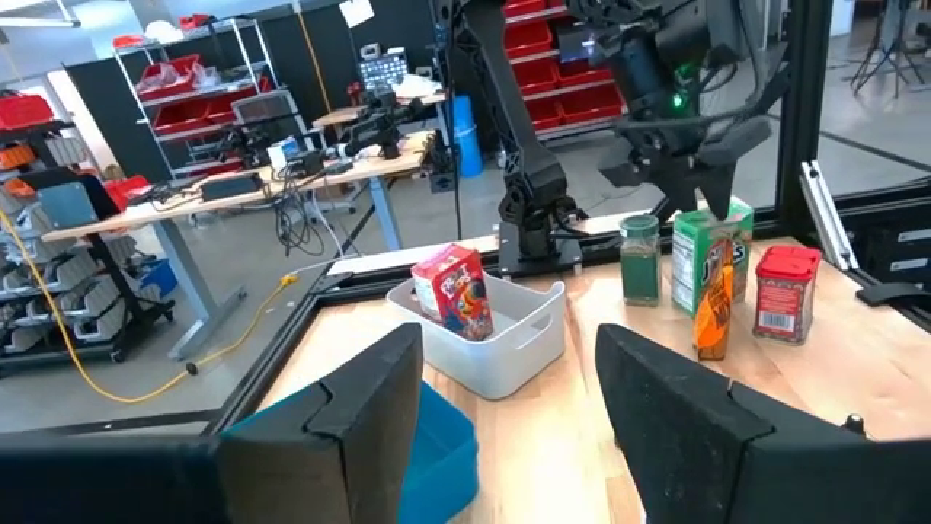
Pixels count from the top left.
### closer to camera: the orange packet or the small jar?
It looks like the orange packet is nearer.

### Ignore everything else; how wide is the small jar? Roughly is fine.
I'd estimate 4 cm.

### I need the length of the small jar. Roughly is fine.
I make the small jar about 11 cm.

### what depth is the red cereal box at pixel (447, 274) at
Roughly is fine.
Estimated at 52 cm.

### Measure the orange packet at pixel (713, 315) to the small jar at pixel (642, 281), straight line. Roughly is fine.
It comes to 13 cm.

